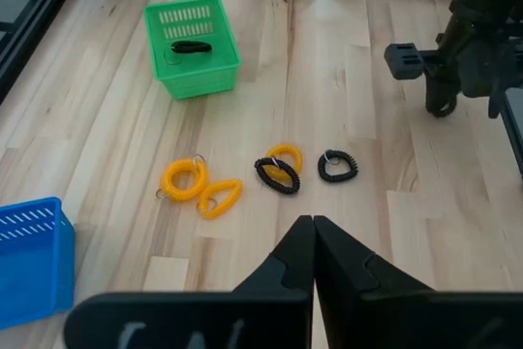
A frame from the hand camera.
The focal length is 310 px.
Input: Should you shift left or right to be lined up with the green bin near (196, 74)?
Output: left
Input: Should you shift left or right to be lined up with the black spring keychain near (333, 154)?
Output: right
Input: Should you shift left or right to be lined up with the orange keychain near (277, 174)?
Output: left
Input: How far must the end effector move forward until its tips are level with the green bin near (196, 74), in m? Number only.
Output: 0.332
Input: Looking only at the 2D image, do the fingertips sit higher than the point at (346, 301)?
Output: yes
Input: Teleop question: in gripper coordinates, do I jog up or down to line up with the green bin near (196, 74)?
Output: up
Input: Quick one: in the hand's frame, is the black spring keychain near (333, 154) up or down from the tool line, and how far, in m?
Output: down 0.059
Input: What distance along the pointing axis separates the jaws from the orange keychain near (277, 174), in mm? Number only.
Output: 279
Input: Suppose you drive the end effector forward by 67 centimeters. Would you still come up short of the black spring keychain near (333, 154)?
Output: no
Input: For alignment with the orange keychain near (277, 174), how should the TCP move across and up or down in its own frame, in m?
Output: left 0.021, down 0.076
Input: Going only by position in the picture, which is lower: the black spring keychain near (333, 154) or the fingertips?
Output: the fingertips
